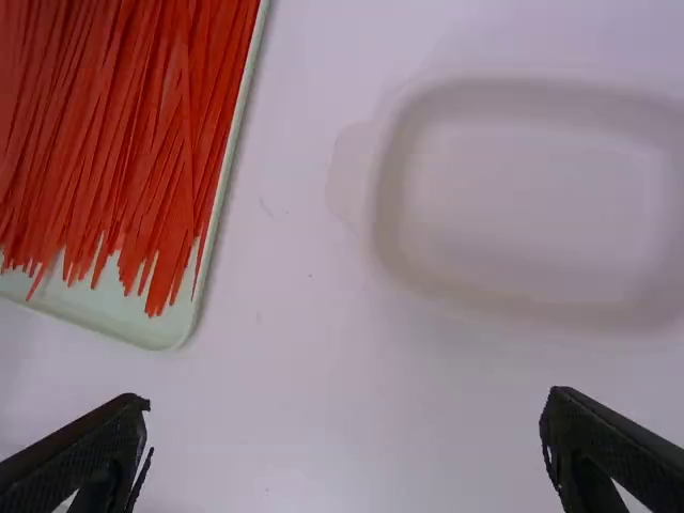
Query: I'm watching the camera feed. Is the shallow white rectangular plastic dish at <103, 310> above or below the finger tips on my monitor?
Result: above
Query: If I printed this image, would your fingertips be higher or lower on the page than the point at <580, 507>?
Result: higher
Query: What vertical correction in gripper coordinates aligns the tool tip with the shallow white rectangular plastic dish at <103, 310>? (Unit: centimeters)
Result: 11.2 centimeters down
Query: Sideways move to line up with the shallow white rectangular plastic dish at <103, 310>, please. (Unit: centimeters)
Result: 19.9 centimeters to the left
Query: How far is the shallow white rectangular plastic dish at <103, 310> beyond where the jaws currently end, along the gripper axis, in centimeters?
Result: around 21.8 centimeters
